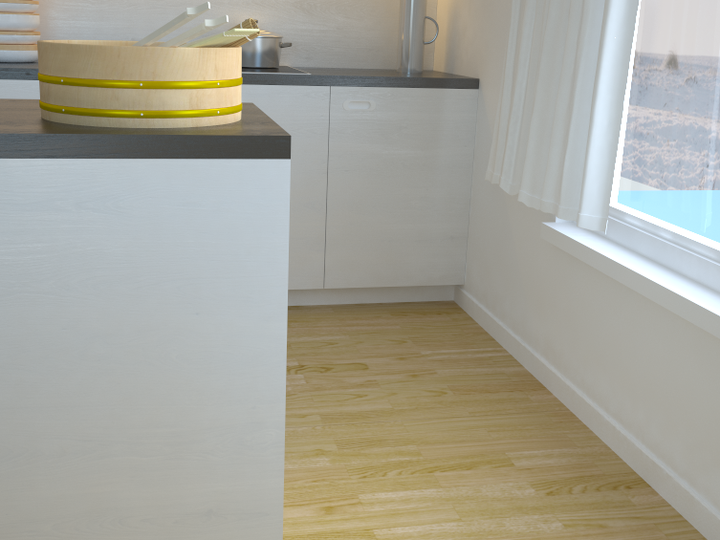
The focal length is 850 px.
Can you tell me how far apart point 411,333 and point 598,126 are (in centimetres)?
124

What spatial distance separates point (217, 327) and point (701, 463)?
1.25m

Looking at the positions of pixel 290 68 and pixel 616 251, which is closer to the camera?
pixel 616 251

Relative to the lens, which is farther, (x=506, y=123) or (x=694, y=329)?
(x=506, y=123)

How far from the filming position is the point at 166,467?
5.03 feet

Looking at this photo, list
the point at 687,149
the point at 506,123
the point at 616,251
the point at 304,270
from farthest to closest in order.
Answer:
the point at 304,270, the point at 506,123, the point at 616,251, the point at 687,149

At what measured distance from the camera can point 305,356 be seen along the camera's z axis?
2995 mm

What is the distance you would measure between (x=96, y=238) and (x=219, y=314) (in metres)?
0.25

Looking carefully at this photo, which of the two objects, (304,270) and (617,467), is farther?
(304,270)

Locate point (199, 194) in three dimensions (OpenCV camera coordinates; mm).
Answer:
(-269, -127, 1408)

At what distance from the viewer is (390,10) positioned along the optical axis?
376 cm

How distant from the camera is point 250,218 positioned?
144cm

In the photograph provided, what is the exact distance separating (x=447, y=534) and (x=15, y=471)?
0.99 meters

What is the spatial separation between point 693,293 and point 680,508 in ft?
1.76

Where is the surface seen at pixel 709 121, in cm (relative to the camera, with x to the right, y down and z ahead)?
(87, -37, 211)

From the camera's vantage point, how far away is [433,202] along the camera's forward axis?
3.43m

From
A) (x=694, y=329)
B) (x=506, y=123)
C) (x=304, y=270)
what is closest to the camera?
(x=694, y=329)

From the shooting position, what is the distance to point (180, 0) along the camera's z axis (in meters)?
3.54

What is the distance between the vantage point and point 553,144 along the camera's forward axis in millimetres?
2460

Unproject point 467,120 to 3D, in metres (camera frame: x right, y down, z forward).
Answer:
(0.43, -0.60, 3.37)

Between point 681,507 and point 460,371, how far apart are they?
37.5 inches

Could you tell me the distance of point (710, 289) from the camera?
2.08 meters

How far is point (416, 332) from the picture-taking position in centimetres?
328
